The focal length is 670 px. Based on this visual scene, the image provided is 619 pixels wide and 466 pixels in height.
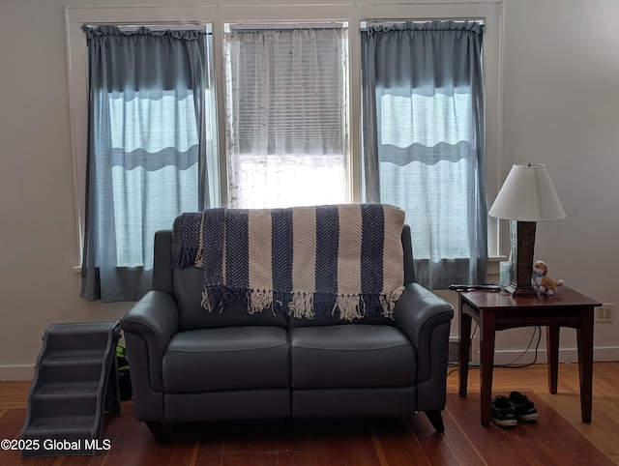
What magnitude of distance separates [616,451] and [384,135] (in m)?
2.00

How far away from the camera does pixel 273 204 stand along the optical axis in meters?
3.84

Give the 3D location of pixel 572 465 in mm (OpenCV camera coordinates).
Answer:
(1067, 945, 2705)

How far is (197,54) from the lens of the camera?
3.74m

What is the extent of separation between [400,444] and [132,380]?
3.99 ft

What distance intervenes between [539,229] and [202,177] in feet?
6.59

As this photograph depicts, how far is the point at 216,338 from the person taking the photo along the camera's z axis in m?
3.04

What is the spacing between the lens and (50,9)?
370 centimetres

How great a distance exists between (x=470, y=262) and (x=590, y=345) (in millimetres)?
925

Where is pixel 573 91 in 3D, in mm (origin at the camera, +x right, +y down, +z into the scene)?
(1543, -829, 3896)

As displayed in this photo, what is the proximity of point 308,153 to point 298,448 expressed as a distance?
66.0 inches

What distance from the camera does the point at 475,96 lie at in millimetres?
3812

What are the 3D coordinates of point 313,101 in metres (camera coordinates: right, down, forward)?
(0.02, -0.75, 3.81)

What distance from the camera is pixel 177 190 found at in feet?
12.5

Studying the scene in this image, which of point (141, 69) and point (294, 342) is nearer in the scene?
point (294, 342)

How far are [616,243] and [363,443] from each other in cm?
212

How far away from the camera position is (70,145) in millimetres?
3791

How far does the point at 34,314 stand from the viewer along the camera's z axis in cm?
388

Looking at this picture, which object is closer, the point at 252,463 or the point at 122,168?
the point at 252,463

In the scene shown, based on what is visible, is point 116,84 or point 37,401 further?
point 116,84

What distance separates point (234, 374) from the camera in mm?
2881
